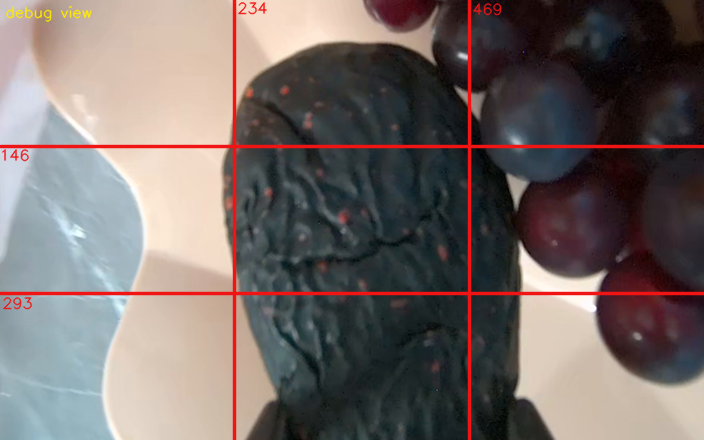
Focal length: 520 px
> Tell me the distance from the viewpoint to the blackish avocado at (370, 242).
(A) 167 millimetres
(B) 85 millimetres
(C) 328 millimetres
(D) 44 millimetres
(B)
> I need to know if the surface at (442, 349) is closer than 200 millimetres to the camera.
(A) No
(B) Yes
(B)
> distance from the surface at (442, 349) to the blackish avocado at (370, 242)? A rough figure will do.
19 millimetres
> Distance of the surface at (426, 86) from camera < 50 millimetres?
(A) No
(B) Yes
(A)
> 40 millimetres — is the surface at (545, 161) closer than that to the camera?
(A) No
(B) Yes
(A)
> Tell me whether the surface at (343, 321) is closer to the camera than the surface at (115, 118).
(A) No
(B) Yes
(B)
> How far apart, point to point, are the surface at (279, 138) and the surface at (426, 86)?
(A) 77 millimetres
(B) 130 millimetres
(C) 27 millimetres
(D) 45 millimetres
(C)
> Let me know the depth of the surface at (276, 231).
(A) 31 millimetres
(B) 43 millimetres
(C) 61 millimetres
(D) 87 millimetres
(D)
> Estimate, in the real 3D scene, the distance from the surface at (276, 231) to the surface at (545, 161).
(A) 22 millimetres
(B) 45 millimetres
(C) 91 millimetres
(B)
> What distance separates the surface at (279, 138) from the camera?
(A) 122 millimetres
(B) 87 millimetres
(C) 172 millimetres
(B)
